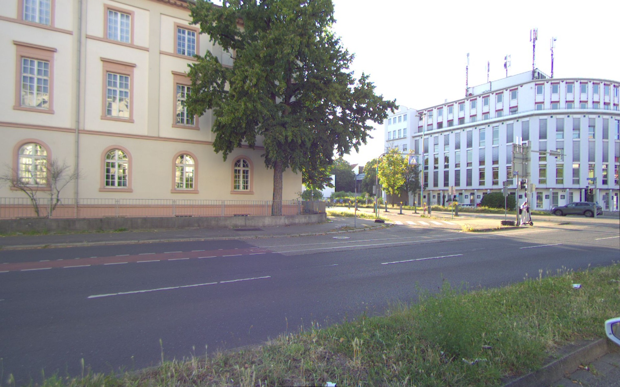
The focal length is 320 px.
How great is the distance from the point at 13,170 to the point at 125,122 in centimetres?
542

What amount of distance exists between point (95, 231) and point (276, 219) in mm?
8364

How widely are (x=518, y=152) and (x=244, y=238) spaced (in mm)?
24613

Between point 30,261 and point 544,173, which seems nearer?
point 30,261

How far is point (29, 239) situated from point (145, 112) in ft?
30.9

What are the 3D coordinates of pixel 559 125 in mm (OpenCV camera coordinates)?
(40577, -11070, 52270)

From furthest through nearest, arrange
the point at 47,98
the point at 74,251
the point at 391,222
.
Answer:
the point at 391,222 → the point at 47,98 → the point at 74,251

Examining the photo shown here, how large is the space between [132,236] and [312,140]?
1001 cm

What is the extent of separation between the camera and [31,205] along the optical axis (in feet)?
45.9

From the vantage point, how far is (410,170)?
66.9 m

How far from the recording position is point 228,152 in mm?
20537

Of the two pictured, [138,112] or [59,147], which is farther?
[138,112]

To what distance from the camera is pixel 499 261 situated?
7685 millimetres

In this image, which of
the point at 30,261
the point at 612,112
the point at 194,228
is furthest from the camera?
the point at 612,112

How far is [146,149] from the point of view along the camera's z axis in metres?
18.2

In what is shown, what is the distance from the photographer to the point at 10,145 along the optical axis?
15.4 metres

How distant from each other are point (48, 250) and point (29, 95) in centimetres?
1140

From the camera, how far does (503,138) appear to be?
56.7 m

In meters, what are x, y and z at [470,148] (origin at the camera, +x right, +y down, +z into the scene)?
(30.54, -8.71, 61.38)

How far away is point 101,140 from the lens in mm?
17179

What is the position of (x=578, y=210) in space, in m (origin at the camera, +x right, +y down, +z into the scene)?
(29.69, 1.53, 35.43)

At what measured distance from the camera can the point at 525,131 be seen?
177 ft
